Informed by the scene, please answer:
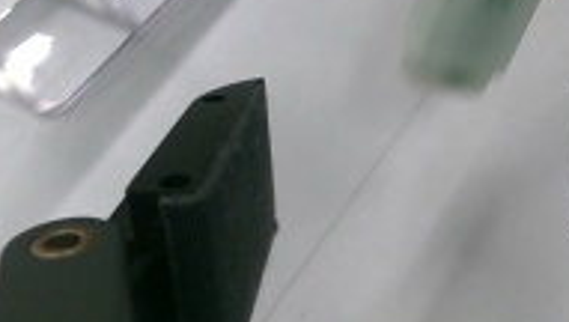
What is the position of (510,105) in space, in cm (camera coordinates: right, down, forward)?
(6.6, -1.6, 18.3)

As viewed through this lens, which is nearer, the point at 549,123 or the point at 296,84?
the point at 549,123

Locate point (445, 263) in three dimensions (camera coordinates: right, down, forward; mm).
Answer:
(42, 27, 163)

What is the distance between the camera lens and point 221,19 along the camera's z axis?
0.23m

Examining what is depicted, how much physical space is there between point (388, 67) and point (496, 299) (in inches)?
3.27

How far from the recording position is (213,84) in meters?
0.22

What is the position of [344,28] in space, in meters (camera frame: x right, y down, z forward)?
(0.021, -0.044, 0.217)

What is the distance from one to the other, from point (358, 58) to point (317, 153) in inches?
1.48

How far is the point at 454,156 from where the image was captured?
17.9 cm

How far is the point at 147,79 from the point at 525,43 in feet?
0.41

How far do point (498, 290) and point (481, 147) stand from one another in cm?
4.3

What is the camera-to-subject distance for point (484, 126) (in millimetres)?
182

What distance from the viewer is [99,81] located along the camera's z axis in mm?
231

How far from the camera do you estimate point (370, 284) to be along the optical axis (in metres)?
0.17

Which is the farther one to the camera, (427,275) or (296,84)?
(296,84)

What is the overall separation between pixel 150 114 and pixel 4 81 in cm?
5.8

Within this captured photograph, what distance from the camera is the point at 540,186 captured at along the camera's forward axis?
0.548ft

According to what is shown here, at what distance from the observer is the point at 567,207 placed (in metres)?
0.16

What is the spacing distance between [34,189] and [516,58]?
0.505 feet

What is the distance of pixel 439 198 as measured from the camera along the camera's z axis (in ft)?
0.57
